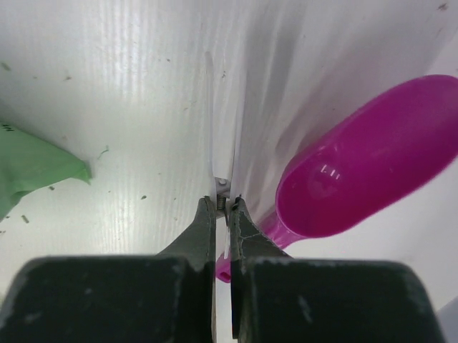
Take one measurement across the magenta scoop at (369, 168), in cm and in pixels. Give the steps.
True size ≈ 5.5 cm
Edge pixels: (337, 124), (393, 201)
Size in the image = sqrt((393 - 337)^2 + (201 - 124)^2) = 95 px
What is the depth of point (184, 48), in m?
0.17
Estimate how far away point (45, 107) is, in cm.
19.8
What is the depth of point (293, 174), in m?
0.17
